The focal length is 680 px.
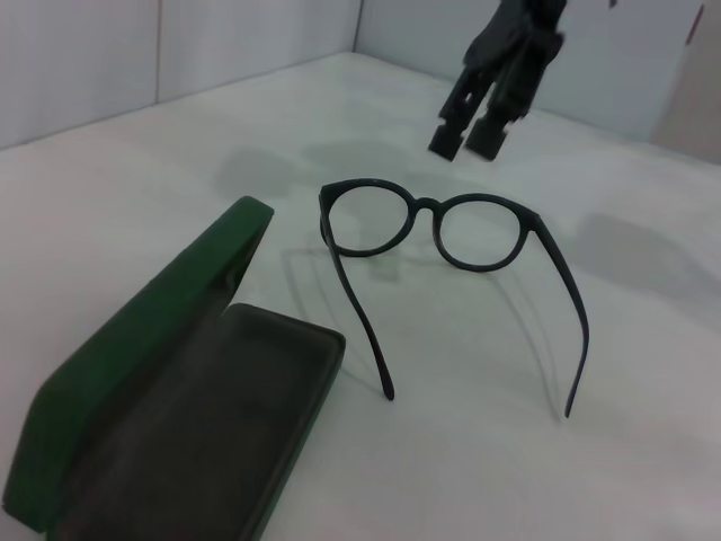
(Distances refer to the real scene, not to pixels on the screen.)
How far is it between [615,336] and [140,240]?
29.8cm

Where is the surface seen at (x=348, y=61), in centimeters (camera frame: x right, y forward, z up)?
(-0.6, 86.4, 26.7)

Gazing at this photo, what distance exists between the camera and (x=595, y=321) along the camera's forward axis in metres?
0.439

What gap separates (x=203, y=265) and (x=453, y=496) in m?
0.143

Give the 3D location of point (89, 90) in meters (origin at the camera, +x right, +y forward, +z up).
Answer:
(-0.200, 0.527, 0.139)

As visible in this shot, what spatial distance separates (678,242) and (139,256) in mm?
427

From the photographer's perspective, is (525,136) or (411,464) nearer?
(411,464)

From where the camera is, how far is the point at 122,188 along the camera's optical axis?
471mm

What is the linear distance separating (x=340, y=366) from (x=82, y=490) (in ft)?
0.461

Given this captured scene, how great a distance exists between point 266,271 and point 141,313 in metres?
0.187

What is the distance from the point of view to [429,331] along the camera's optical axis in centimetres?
39.5

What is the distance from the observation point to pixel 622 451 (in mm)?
337

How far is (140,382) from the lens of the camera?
0.248 m

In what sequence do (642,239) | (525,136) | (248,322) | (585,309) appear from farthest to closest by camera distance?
(525,136) → (642,239) → (585,309) → (248,322)

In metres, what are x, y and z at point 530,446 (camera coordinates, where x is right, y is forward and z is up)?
(0.084, 0.328, -0.082)

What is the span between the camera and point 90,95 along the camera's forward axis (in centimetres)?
53.0

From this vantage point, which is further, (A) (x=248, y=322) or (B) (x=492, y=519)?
(A) (x=248, y=322)

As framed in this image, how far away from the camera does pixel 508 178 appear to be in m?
0.628

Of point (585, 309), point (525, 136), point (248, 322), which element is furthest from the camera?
point (525, 136)

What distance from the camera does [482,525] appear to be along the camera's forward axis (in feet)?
0.927

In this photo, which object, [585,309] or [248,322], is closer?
[248,322]

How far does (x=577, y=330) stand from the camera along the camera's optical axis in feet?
1.396

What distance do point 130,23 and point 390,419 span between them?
387 millimetres
